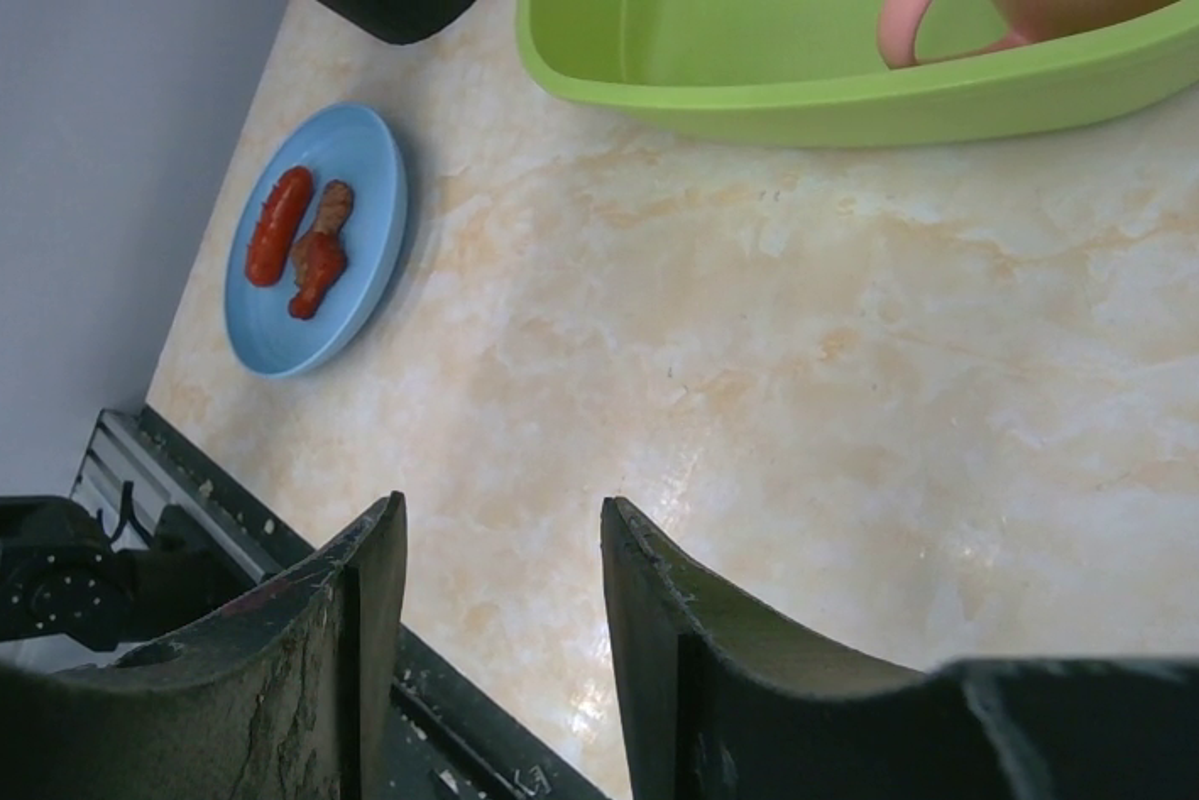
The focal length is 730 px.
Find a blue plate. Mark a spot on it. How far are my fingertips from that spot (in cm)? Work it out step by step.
Where the fingertips would meet: at (503, 512), depth ~ 14.9 cm
Blue plate: at (340, 144), depth ~ 52.4 cm
Ahead = object depth - fingertip depth = 52.4 - 14.9 = 37.5 cm
Right of the fingertips ~ -12.7 cm
Down from the fingertips ~ -21.2 cm
Distance = sqrt(ahead**2 + right**2 + down**2) = sqrt(37.5**2 + (-12.7)**2 + (-21.2)**2) = 44.9 cm
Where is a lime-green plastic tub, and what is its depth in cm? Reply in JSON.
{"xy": [824, 93], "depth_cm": 22.3}
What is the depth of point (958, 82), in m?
0.199
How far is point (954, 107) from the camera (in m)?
0.218
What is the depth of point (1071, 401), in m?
0.233
